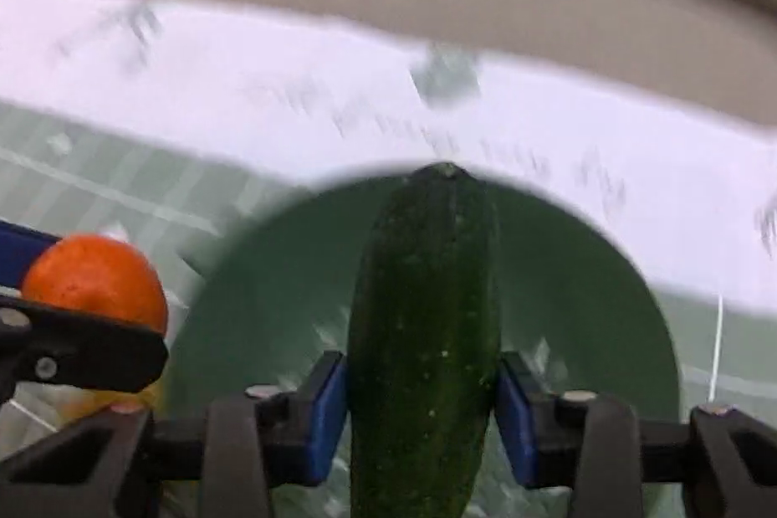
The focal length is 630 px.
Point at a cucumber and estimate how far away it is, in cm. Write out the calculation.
Location: (423, 332)
Endpoints: (348, 343), (499, 343)
Size in the image = 499 − 348 = 151 px
Actual size ≈ 3.1 cm
Distance from the camera = focal length × actual size ÷ size in the image = 630 × 3.1 ÷ 151 = 12.9 cm
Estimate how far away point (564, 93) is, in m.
0.433
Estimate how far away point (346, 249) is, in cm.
29.9
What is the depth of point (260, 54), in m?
0.462
